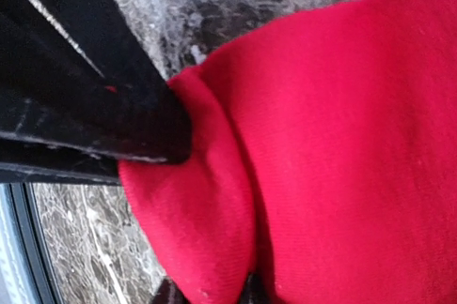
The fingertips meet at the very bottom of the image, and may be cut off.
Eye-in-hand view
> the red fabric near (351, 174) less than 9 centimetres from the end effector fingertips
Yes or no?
yes
